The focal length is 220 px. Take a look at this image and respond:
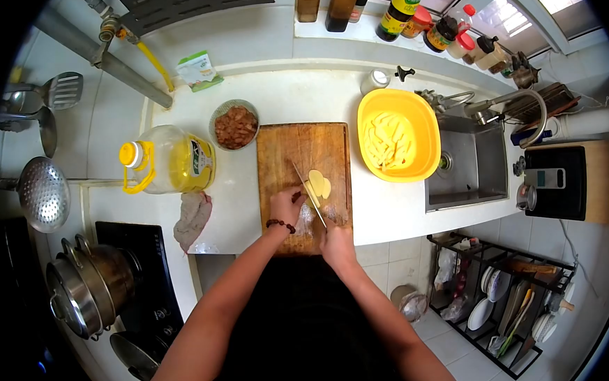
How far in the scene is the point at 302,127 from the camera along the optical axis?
0.61 m

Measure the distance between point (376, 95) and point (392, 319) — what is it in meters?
0.62

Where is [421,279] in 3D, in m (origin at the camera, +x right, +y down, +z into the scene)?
(0.941, 0.727, 1.447)

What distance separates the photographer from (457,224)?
2.239ft

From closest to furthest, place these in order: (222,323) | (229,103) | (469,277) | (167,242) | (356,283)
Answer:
(222,323)
(356,283)
(229,103)
(167,242)
(469,277)

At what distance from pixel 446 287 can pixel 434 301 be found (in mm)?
230

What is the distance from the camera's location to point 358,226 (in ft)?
2.13

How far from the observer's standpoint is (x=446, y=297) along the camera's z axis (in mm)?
1446

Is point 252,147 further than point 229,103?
Yes

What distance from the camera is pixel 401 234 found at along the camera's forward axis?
66.4 cm

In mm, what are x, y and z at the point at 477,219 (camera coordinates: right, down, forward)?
(745, 130, 702)

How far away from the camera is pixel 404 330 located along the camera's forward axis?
31.5cm

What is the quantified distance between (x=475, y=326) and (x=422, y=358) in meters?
1.19

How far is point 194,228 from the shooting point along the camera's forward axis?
2.020 feet

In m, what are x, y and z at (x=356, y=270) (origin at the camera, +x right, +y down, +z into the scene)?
(0.110, 0.171, 0.429)

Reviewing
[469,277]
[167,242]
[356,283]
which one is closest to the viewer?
[356,283]

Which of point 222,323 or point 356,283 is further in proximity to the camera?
point 356,283

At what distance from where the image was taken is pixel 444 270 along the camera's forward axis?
3.943ft

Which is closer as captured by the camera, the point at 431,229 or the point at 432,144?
the point at 432,144

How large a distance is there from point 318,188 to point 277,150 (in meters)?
0.16

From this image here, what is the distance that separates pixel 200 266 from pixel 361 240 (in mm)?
685

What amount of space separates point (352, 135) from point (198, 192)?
0.51m

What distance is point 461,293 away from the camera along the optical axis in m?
1.09
